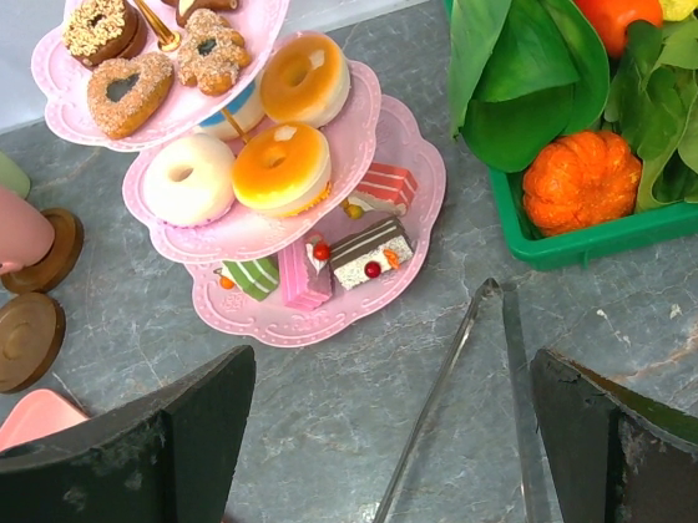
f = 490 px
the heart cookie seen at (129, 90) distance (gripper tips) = 22 centimetres.
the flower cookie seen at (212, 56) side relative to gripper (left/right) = Left.
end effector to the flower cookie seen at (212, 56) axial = 17 centimetres.
